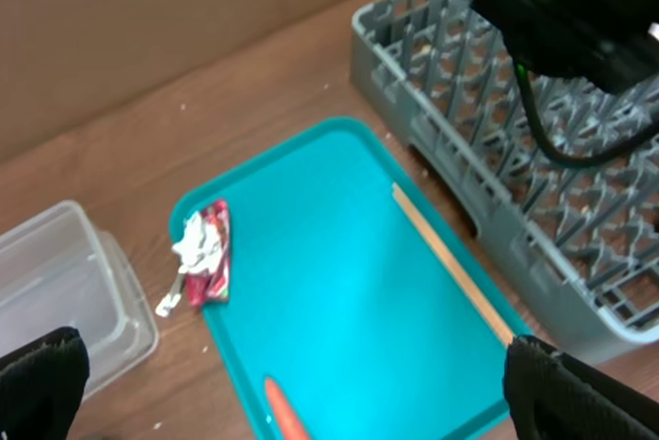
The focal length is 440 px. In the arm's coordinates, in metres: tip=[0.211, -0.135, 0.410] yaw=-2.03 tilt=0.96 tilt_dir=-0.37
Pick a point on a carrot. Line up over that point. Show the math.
Carrot: pixel (288, 420)
Where the gripper would land: (340, 417)
Error right in the picture ≈ -0.053 m
Error up in the picture ≈ -0.004 m
Picture right, in the arm's axes = (cos(yaw), sin(yaw)) = (cos(-2.03), sin(-2.03)) = (-0.443, -0.896)
Picture up, in the arm's axes = (-sin(yaw), cos(yaw)) = (0.896, -0.443)
Move = error right × picture right + error up × picture up = -0.053 × (-0.443, -0.896) + (-0.004) × (0.896, -0.443) = (0.020, 0.049) m
Target = tip + move = (0.211, -0.135) + (0.020, 0.049) = (0.231, -0.086) m
Length of the move = √(0.020² + 0.049²) = 0.053 m
Lined up already (within 0.02 m)? 0.053 ≥ 0.02, so no
